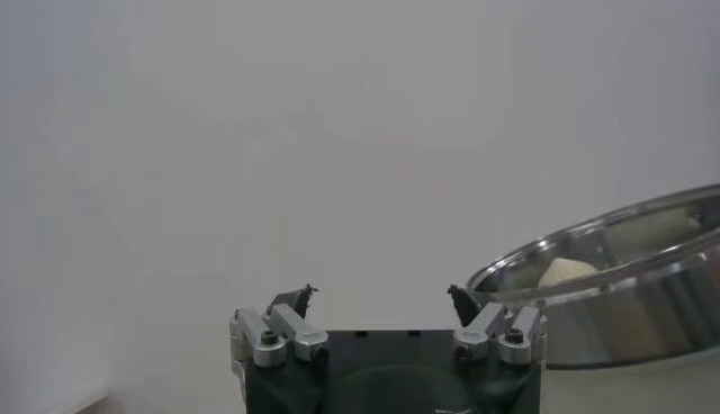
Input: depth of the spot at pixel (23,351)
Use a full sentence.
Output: The depth of the spot at pixel (23,351) is 696 millimetres.
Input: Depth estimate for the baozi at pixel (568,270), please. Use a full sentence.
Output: Seen from the camera, the baozi at pixel (568,270) lies at a depth of 460 millimetres.
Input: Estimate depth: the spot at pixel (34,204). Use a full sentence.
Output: From where the picture was taken, the spot at pixel (34,204) is about 672 millimetres away.
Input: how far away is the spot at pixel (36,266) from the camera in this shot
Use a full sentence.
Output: From the look of it, the spot at pixel (36,266) is 678 millimetres from the camera.
